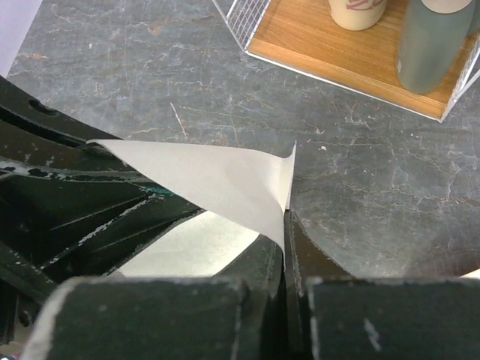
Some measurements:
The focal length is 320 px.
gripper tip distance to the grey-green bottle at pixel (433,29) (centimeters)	25.9
